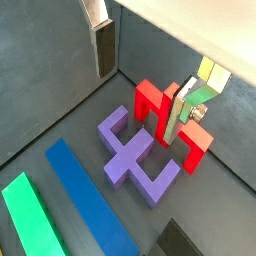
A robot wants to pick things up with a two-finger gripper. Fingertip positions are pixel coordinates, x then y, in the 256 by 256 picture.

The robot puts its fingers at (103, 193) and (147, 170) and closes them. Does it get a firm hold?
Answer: Yes

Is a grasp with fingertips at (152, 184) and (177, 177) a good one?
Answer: No

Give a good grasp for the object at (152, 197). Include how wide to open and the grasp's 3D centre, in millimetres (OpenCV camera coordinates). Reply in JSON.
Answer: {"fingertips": [[133, 132], [147, 169]], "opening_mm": 69, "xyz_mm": [30, 32, 316]}

